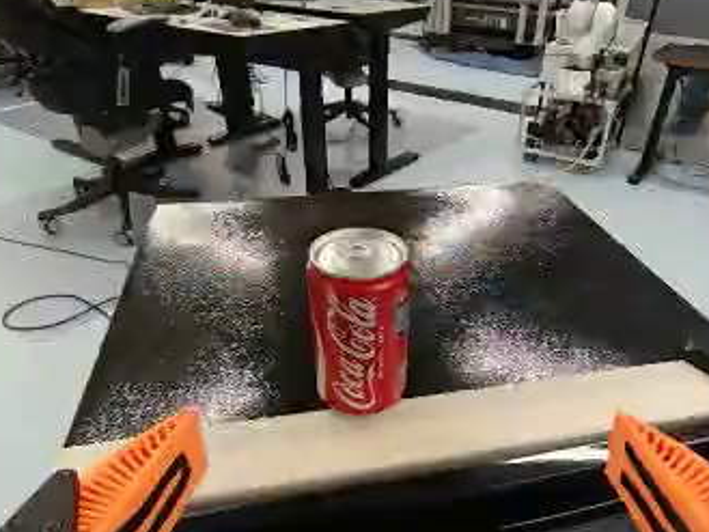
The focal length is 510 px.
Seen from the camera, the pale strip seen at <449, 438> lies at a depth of 11.6 in.
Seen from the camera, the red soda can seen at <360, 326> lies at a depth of 10.9 in.
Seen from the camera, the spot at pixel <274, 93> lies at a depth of 165.5 in.
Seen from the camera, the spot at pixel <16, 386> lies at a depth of 57.7 in.
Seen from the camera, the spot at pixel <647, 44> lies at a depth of 111.7 in.
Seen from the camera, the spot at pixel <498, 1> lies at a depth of 235.2 in.
